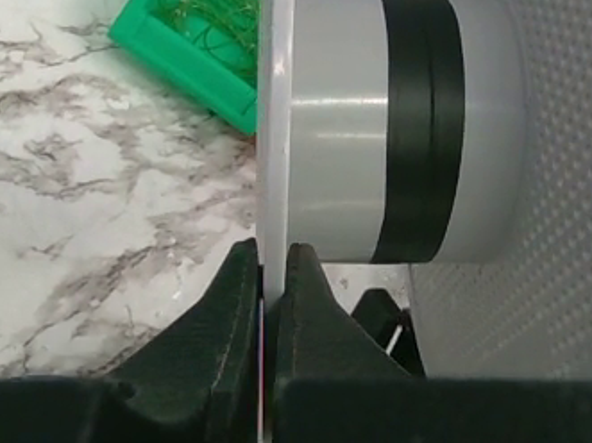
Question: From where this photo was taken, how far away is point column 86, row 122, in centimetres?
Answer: 45.9 centimetres.

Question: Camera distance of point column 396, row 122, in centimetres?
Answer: 16.1 centimetres.

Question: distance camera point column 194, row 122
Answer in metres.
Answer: 0.503 metres.

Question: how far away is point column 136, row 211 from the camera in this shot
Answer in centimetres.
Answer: 46.2 centimetres.

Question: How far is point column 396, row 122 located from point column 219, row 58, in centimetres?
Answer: 38.2 centimetres.

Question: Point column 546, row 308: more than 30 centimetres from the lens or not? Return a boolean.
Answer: False

